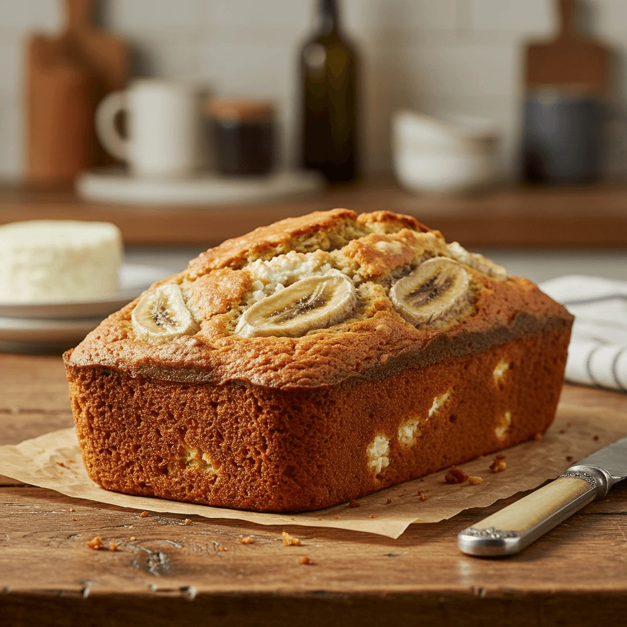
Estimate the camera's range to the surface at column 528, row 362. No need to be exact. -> 0.8m.
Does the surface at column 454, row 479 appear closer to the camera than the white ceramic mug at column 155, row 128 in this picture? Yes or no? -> Yes.
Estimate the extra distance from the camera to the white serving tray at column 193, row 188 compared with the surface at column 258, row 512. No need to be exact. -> 0.7m.
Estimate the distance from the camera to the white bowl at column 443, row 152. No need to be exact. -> 1.4m.
